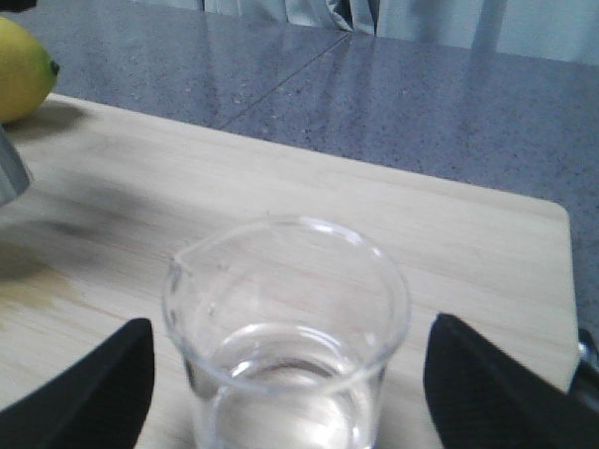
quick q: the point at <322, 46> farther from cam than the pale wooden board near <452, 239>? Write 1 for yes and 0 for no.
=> 1
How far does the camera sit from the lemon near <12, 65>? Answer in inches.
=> 10.1 in.
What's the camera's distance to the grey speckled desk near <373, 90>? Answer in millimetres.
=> 407 mm.
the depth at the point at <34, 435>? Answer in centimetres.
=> 6.9 cm.
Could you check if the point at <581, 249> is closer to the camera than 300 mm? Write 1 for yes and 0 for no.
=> 1
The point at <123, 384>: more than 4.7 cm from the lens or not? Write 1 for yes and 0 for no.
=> 1
